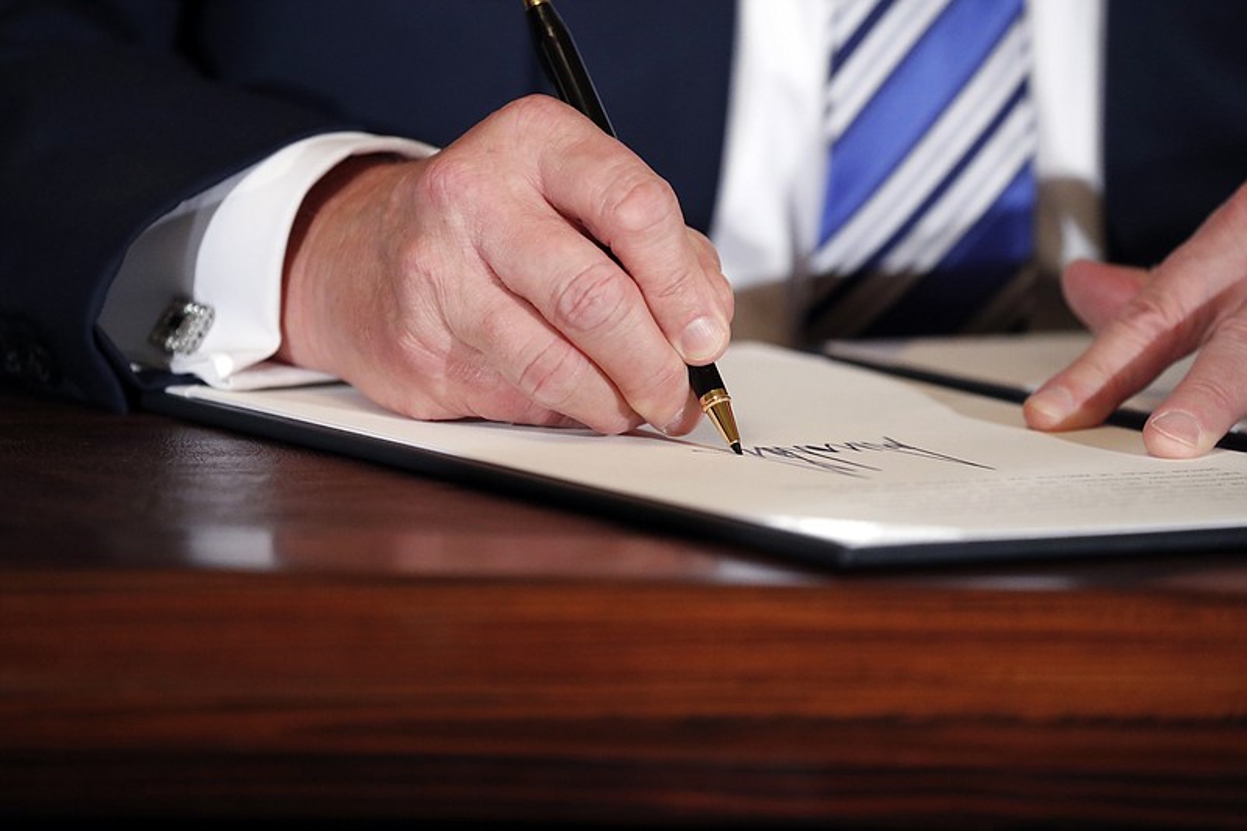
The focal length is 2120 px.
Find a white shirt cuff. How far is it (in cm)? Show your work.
Position in the image: (261, 254)
Edges: (198, 376), (335, 133)
Span in pixels = √((335 − 198)² + (376 − 133)²) = 279 px
True span ≈ 7.5 cm
Distance from the camera = focal length × true span / span in pixels = 2120 × 7.5 / 279 = 57.0 cm
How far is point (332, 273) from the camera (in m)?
0.547
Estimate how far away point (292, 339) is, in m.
0.567
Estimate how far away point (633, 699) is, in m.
0.373
